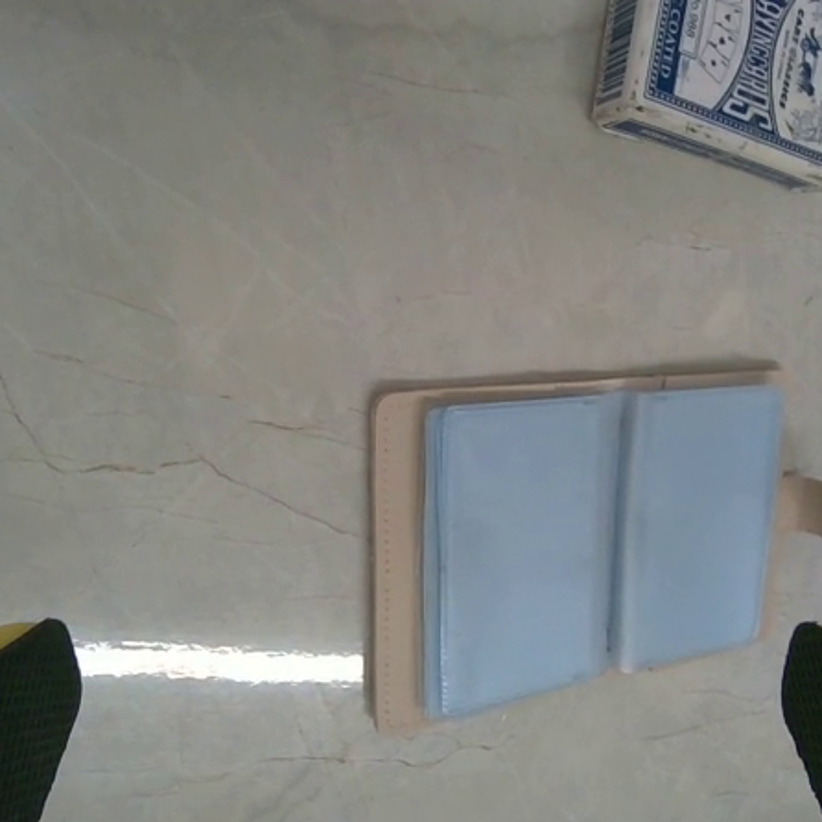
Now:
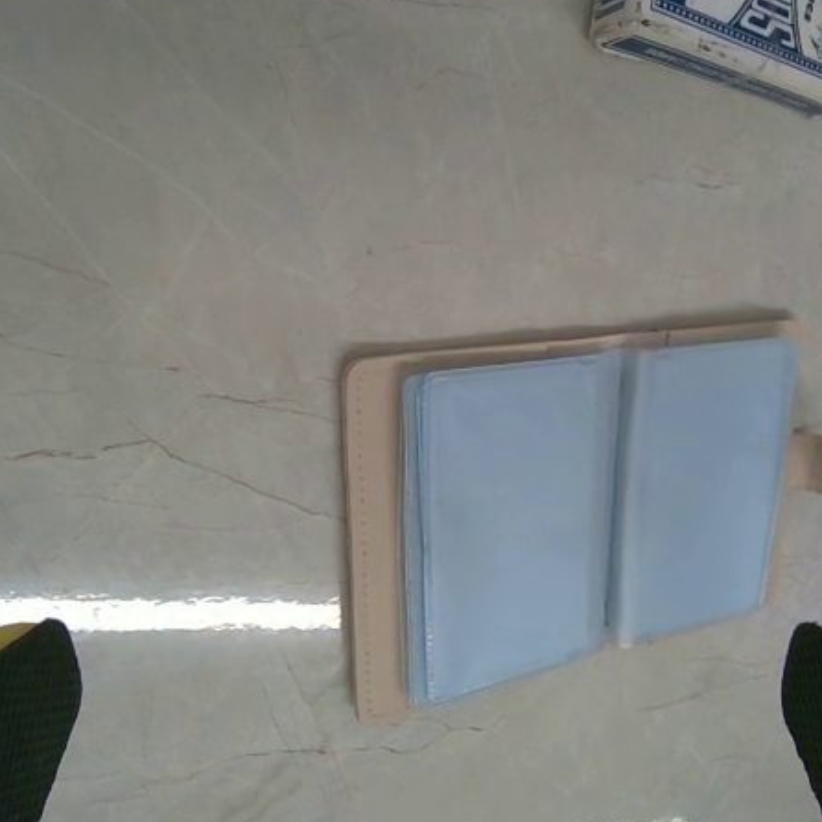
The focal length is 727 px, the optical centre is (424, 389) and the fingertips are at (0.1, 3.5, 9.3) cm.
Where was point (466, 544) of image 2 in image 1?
[479, 565]
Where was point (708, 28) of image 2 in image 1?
[695, 113]
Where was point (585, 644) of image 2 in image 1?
[589, 667]
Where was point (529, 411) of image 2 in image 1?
[538, 445]
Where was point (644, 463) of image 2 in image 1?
[643, 497]
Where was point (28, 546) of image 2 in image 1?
[92, 551]
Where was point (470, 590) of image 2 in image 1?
[483, 609]
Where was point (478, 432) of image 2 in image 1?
[491, 462]
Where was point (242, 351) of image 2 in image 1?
[285, 383]
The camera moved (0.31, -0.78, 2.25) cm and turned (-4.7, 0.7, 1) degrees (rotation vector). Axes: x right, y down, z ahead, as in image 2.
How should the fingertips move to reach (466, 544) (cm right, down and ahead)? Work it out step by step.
Same point in image 1: (479, 565)
Lens distortion: small
Without the rotation = (479, 565) rotated by (4.7, -0.7, -1) degrees = (472, 502)
Parallax in y = 502 − 544 = -42 px
Pixels from centre = 502 − 389 = 113 px
Depth = (focal length × move down − pixels from centre × move ahead) ÷ parallax = (727 × (-0.78) − 113 × 2.25) ÷ (-42) = (-567.06 − 254.25) ÷ (-42) = -821.31 ÷ (-42) = 19.6 cm
Right of the camera = (x − centre x) × depth ÷ focal length = (466 − 424) × 19.6 ÷ 727 = 1.1 cm
Down from the camera = (y − centre y) × depth ÷ focal length = (544 − 389) × 19.6 ÷ 727 = 4.2 cm
From the fingertips = (right, down, depth) − fingertips = (1.1, 4.2, 19.6) − (0.1, 3.5, 9.3) = (1.0, 0.7, 10.3) cm
Is that point where the fingertips would close? no
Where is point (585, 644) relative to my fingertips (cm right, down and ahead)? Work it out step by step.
Same point in image 1: (589, 667)
Lens distortion: small
Without the rotation = (589, 667) rotated by (4.7, -0.7, -1) degrees = (580, 597)
Parallax in y = 597 − 644 = -47 px
Pixels from centre = 597 − 389 = 208 px
Depth = (focal length × move down − pixels from centre × move ahead) ÷ parallax = (727 × (-0.78) − 208 × 2.25) ÷ (-47) = (-567.06 − 468) ÷ (-47) = -1035.06 ÷ (-47) = 22.0 cm
Right of the camera = (x − centre x) × depth ÷ focal length = (585 − 424) × 22.0 ÷ 727 = 4.9 cm
Down from the camera = (y − centre y) × depth ÷ focal length = (644 − 389) × 22.0 ÷ 727 = 7.7 cm
From the fingertips = (right, down, depth) − fingertips = (4.9, 7.7, 22.0) − (0.1, 3.5, 9.3) = (4.8, 4.2, 12.7) cm
Is that point where the fingertips would close? no
